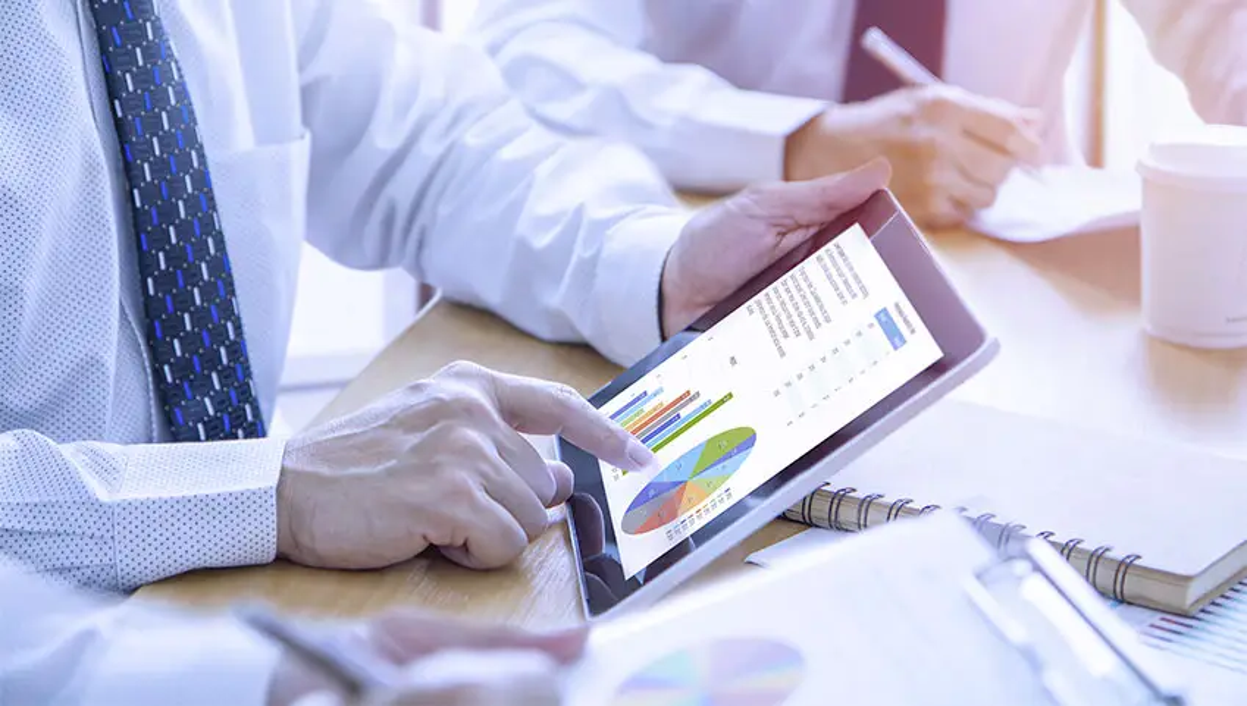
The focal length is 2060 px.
What distance separates the tablet computer near (767,402) from the camera? Spell it out.

Ninety-three centimetres

What distance separates the pen near (906,66) from the camera? Spell it out.

One hundred thirty-eight centimetres

What distance separates the spiral binding wire near (976,520) from the camera? Spell it out.

Ninety centimetres

What distance separates pixel (889,298) from the camera? Spell it out.

Ninety-two centimetres

What distance separates pixel (431,351) from the camera? Spell it out.

One hundred seventeen centimetres

